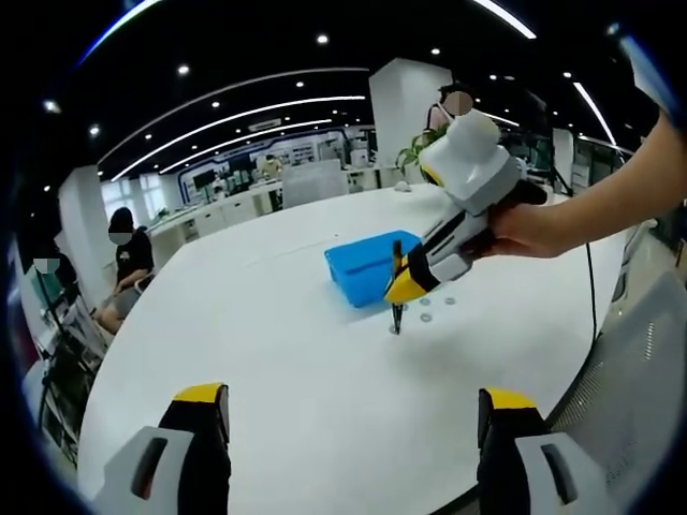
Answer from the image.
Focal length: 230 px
Operator: How far into the scene is point (405, 96), counting from the camera?
A. 92 inches
B. 412 inches
C. 194 inches
Robot: A
Operator: Please tell me the depth of point (417, 186) as seen from the camera.
A. 166 inches
B. 87 inches
C. 23 inches
D. 45 inches
Robot: D
Operator: How far from the camera would you say point (359, 171) is?
A. 117 inches
B. 422 inches
C. 222 inches
Robot: A
Operator: Find the distance between point (365, 431) and the camera.
A. 14 inches
B. 5 inches
C. 10 inches
D. 7 inches
Robot: D
Operator: For this image, determine the depth of point (281, 376).
A. 10 inches
B. 21 inches
Robot: A
Operator: In this picture, how far from the camera is point (331, 373)?
A. 10 inches
B. 19 inches
C. 5 inches
Robot: A
Operator: Straight-line distance, point (365, 431) to point (417, 186)?
A. 48 inches
B. 72 inches
Robot: A
Operator: Work out how far point (470, 265) is from the camera's viewpoint.
A. 2 inches
B. 4 inches
C. 7 inches
Robot: C
